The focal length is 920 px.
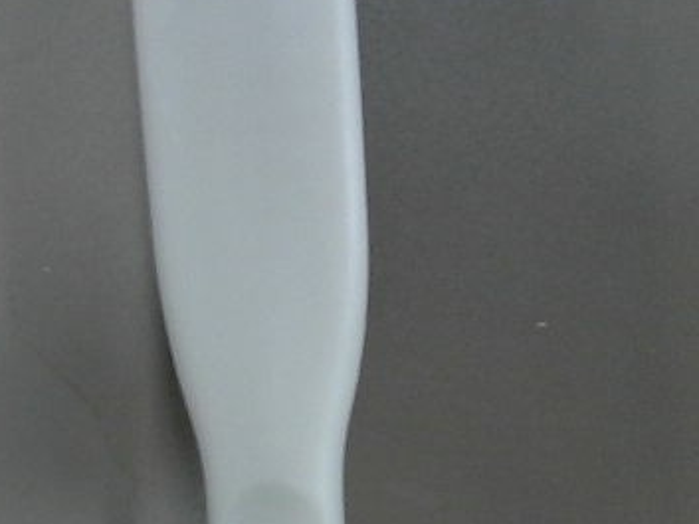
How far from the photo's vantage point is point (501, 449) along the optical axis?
0.214m

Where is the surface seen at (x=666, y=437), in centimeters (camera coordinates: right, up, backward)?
(7.2, -4.0, -21.6)

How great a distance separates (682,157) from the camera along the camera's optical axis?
21.8cm

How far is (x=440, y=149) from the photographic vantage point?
214 mm

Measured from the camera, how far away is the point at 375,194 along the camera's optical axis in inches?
8.40

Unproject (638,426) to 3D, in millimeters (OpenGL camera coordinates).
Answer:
(66, -38, -216)

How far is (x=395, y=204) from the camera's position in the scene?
0.213 m

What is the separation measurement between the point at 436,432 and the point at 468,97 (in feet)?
0.254

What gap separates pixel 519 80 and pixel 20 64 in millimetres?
115

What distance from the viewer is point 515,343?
0.704 feet

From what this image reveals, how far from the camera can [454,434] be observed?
0.700ft

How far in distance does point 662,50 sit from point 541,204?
0.044 m

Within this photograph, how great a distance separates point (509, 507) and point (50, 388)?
110 millimetres

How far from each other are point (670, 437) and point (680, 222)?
0.162 ft

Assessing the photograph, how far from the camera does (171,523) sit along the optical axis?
0.209 meters

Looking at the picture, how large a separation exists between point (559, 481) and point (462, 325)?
0.042 m

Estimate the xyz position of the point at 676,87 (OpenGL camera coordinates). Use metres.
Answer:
(0.074, 0.040, -0.218)

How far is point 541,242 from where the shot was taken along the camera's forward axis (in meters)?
0.215
